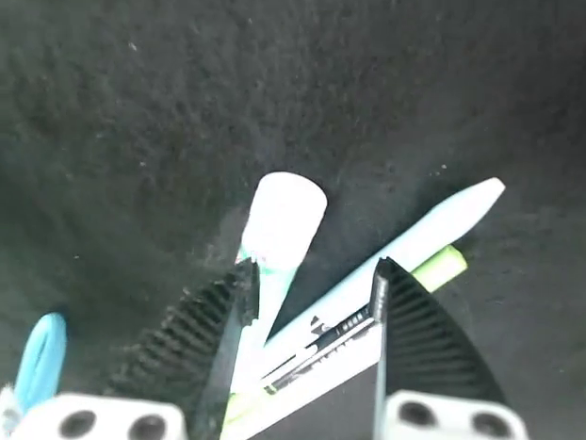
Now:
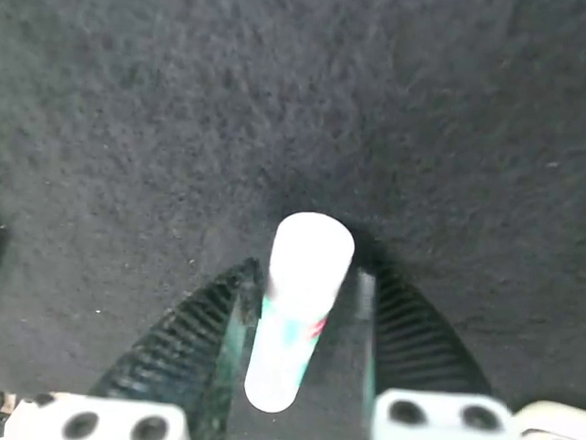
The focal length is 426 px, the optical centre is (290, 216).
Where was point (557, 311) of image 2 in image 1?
out of view
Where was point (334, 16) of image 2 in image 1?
out of view
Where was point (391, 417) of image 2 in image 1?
on the gripper
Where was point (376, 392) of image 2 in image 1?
on the gripper
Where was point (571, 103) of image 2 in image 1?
out of view
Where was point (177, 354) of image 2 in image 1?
moved
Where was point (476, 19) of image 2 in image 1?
out of view
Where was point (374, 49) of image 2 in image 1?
out of view
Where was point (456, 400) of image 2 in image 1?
on the gripper
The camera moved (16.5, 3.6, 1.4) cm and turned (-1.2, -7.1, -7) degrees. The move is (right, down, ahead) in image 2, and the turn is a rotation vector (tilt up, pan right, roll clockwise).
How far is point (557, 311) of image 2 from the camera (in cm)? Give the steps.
In image 1: out of view, so can't triangulate
Estimated depth ≈ 12.2 cm
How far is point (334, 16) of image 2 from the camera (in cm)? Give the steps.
In image 1: out of view, so can't triangulate
Estimated depth ≈ 8.6 cm
